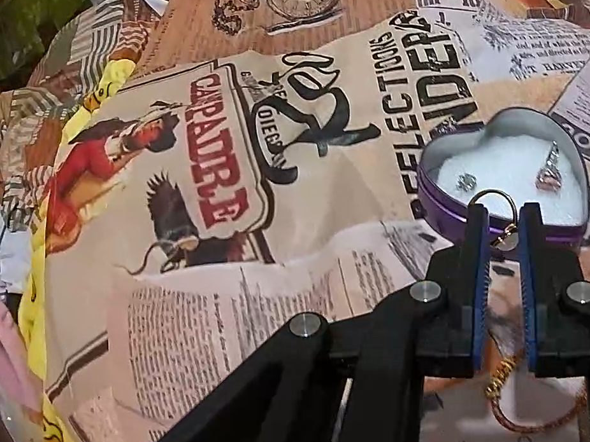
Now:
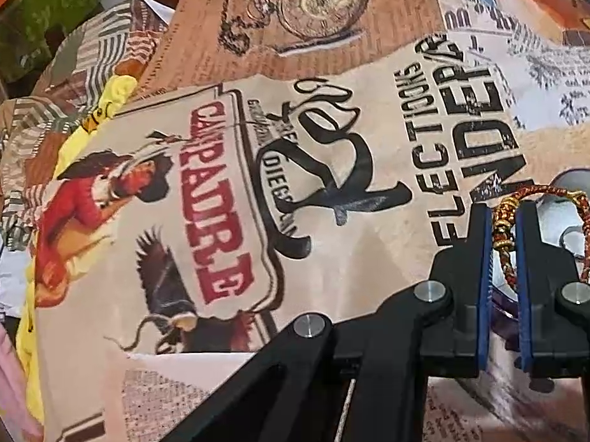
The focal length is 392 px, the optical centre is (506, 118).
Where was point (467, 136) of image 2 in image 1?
[429, 87]
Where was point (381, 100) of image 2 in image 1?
[358, 61]
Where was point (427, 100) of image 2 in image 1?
[396, 59]
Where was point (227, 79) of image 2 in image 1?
[221, 55]
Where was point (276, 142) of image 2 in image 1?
[269, 98]
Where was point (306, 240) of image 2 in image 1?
[294, 169]
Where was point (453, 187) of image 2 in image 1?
[415, 127]
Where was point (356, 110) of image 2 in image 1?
[336, 72]
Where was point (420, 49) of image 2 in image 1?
[393, 23]
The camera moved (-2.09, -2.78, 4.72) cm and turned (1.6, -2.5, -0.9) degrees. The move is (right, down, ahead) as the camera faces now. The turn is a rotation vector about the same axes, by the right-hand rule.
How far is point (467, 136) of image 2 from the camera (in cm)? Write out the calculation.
Same point in image 1: (429, 87)
Lens distortion: small
With the camera's turn undone = (429, 87) rotated by (-1.6, 2.5, 0.9) degrees = (447, 97)
Parallax in y = 97 - 136 = -39 px
Pixels from centre = 97 - 118 = -21 px
Depth = (focal length × move down - pixels from centre × move ahead) / parallax = (392 × (-2.78) - (-21) × 4.72) / (-39) = (-1089.76 - (-99.12)) / (-39) = -990.64 / (-39) = 25.4 cm
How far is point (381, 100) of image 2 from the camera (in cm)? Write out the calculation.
Same point in image 1: (358, 61)
Lens distortion: too large to triangulate
Depth ≈ 26.9 cm
